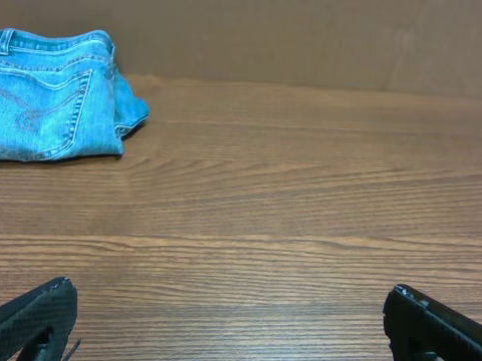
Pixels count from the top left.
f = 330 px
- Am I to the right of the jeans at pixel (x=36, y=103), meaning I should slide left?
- Yes.
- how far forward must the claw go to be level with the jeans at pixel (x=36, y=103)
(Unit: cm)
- 31.3 cm.
